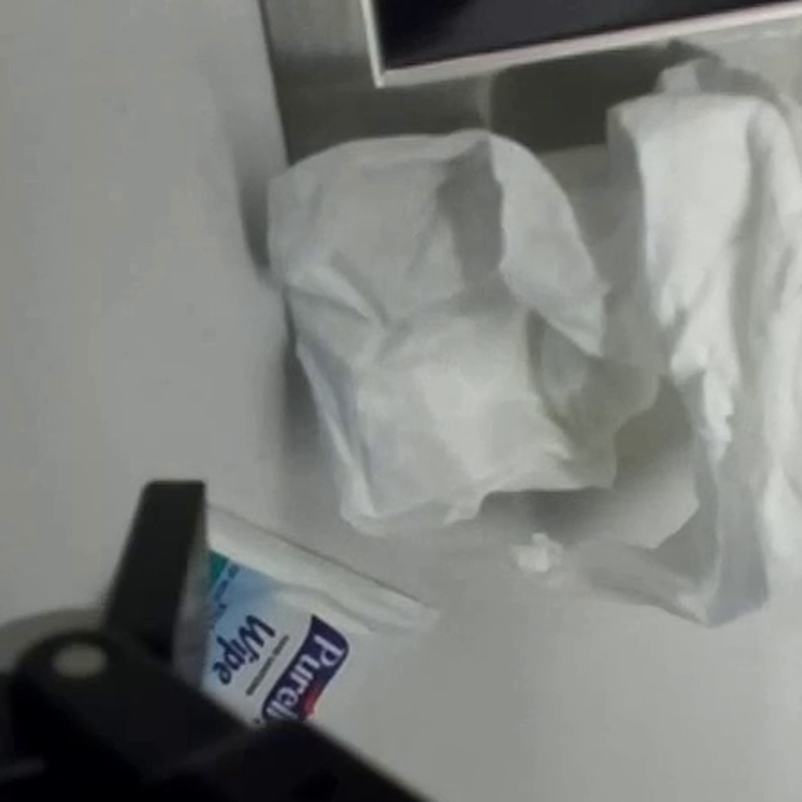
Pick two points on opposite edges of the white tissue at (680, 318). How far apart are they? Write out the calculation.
True size ≈ 8.4 cm
Edges: (630, 101), (747, 607)
Apparent size = √((747 - 630)² + (607 - 101)²) = 519 px
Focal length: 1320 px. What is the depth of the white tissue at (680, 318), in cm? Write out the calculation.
Depth = focal length × true size / apparent size = 1320 × 8.4 / 519 = 21.4 cm
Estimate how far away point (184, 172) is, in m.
0.227
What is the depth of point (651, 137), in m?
0.207
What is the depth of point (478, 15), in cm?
24.6
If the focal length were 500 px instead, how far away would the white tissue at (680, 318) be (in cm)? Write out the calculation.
Depth = focal length × true size / apparent size = 500 × 8.4 / 519 = 8.1 cm
